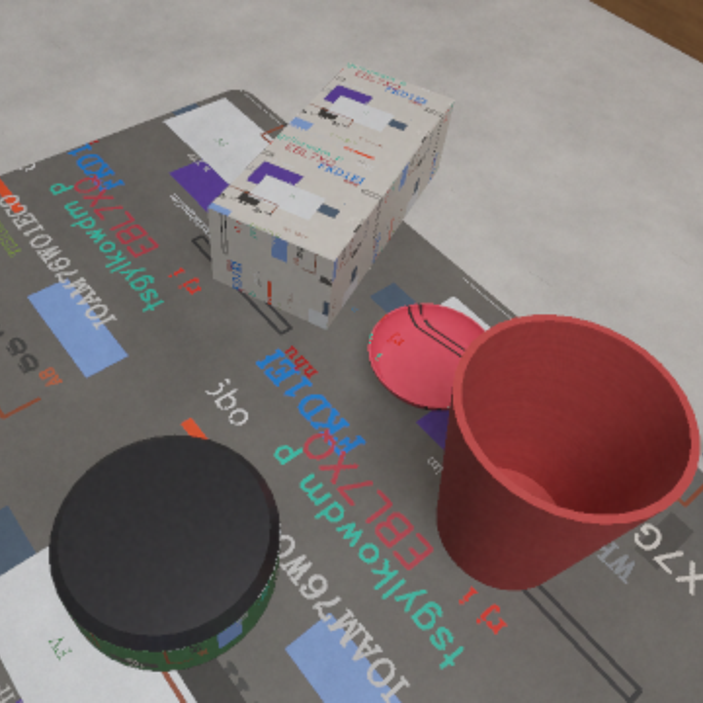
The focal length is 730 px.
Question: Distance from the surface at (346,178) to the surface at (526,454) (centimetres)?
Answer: 16.3 cm

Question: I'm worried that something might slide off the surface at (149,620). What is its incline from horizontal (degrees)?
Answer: 0 deg

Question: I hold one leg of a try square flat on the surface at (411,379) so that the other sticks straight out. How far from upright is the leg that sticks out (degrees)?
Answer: 0 deg

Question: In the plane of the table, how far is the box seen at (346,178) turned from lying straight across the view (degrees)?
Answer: 64 deg

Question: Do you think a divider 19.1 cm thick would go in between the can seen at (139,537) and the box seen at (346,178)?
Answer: no

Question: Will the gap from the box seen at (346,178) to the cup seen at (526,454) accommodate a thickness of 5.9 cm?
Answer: yes

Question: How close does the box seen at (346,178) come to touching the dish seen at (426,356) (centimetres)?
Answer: 2.4 cm

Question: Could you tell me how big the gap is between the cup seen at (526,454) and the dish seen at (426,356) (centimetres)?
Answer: 2.4 cm

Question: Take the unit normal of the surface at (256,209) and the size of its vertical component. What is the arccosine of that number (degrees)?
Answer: 0 deg

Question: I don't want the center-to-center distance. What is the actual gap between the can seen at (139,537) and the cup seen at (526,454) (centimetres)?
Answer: 6.5 cm

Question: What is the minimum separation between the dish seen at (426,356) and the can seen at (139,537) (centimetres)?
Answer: 8.0 cm

